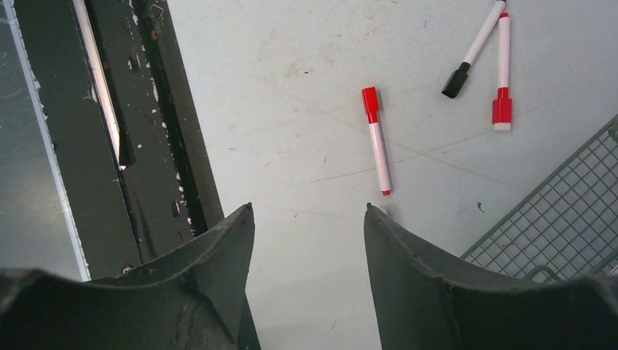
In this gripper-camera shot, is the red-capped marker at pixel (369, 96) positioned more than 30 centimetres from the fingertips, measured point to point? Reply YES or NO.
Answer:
NO
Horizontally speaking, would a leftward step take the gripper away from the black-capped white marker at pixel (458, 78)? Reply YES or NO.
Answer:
YES
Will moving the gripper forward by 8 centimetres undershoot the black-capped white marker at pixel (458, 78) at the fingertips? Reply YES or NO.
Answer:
YES
